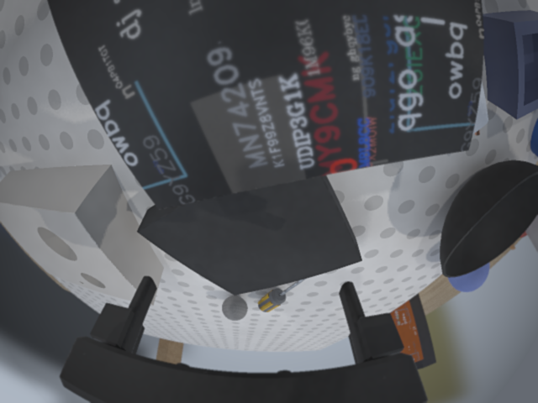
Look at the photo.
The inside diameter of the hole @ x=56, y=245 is 5 centimeters.
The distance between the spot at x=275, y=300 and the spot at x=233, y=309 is 6 centimeters.
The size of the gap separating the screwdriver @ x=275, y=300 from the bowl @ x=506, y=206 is 13 centimeters.
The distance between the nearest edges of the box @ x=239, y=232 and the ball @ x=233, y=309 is 5 centimeters.
